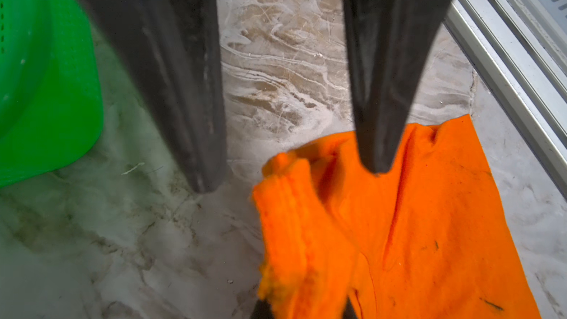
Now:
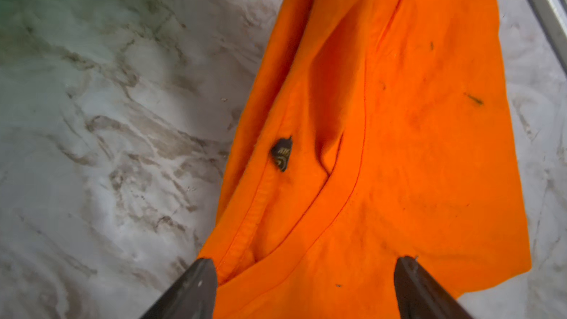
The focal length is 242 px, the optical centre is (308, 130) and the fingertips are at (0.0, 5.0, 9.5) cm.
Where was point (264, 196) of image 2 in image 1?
out of view
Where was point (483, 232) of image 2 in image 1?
out of view
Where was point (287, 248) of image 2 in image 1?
out of view
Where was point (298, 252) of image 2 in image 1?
out of view
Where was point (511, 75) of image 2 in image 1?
[529, 246]
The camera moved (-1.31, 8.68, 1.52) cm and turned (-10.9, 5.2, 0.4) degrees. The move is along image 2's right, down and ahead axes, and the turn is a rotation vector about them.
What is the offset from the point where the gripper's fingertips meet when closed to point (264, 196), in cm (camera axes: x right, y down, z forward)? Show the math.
In image 1: out of view, so can't triangulate
Depth ≈ 15.2 cm
Right of the camera ≈ -2.8 cm
Down from the camera ≈ 3.9 cm
Offset = (right, down, depth) − fingertips = (-2.8, 3.9, 15.2) − (0.0, 5.0, 9.5) = (-2.8, -1.1, 5.7) cm
If I closed now, would that point be between the fingertips? no
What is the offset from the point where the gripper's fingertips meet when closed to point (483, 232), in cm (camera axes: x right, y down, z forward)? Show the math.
In image 1: out of view, so can't triangulate
Depth ≈ 17.4 cm
Right of the camera ≈ 12.6 cm
Down from the camera ≈ 6.9 cm
Offset = (right, down, depth) − fingertips = (12.6, 6.9, 17.4) − (0.0, 5.0, 9.5) = (12.6, 1.9, 7.9) cm
If I closed now, would that point be between the fingertips? no
